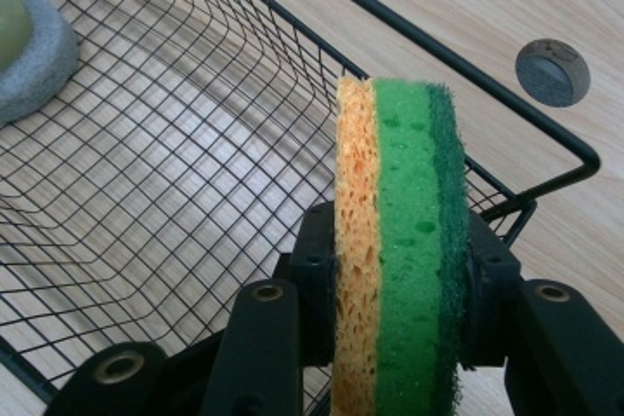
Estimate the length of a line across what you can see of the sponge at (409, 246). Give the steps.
Physical size ≈ 2.6 cm
Opposite edges: (336, 246), (464, 247)
Size in pixels = √((464 - 336)² + (247 - 246)²) = 128 px
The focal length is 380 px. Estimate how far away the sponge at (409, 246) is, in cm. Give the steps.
Depth = focal length · physical size / size in pixels = 380 · 2.6 / 128 = 7.7 cm
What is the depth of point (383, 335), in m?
0.073
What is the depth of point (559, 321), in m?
0.063
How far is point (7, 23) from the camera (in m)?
0.186
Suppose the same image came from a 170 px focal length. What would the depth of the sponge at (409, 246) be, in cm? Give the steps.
Depth = focal length · physical size / size in pixels = 170 · 2.6 / 128 = 3.5 cm
